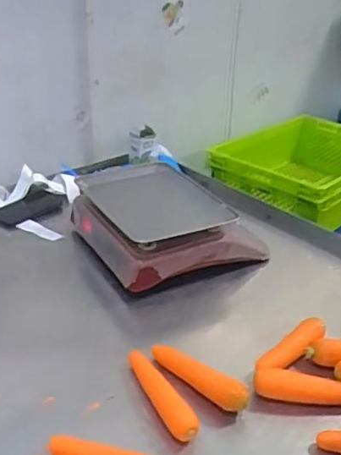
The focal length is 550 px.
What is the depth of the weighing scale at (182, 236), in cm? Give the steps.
Opposite edges: (77, 234), (256, 236)
Real size ≈ 39.1 cm
Size in the image = √((256 - 77)² + (236 - 234)²) = 179 px
Depth = focal length × real size / size in the image = 550 × 39.1 / 179 = 120.1 cm
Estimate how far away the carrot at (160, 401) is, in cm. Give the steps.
Opposite edges: (132, 350), (193, 438)
Real size ≈ 15.5 cm
Size in the image = √((193 - 132)² + (438 - 350)²) = 107 px
Depth = focal length × real size / size in the image = 550 × 15.5 / 107 = 79.7 cm
